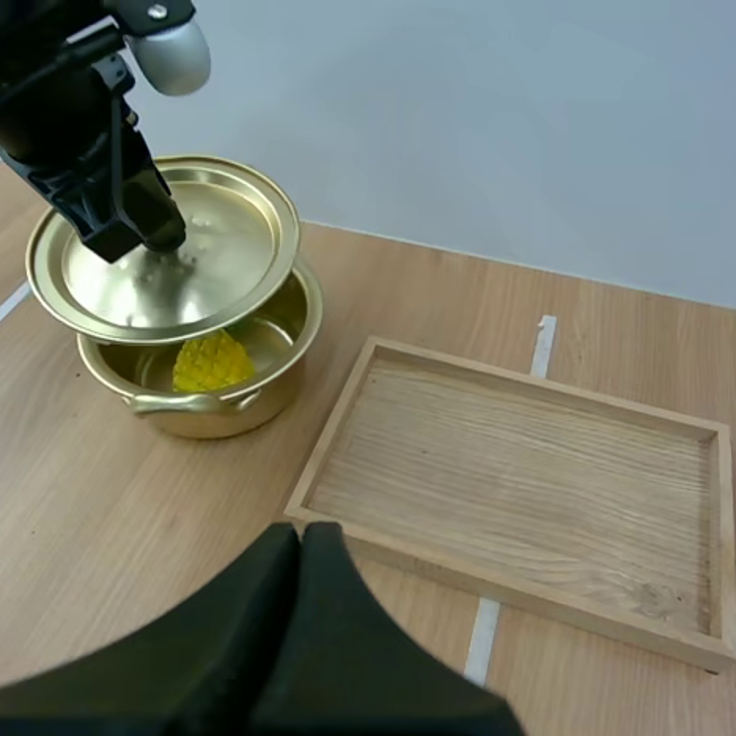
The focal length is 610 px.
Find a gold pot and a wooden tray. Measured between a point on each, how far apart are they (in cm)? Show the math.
Gold pot: at (279, 331), depth: about 46.2 cm
Wooden tray: at (568, 504), depth: about 39.2 cm
Difference in the image plane: about 22.9 cm
Depth difference = 46.2 - 39.2 = 7.0 cm
Straight-line distance = sqrt(difference in the image plane^2 + depth difference^2) = sqrt(22.9^2 + 7.0^2) = 23.9 cm
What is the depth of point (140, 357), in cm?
43.6
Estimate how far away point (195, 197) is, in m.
0.420
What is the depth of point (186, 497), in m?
0.407
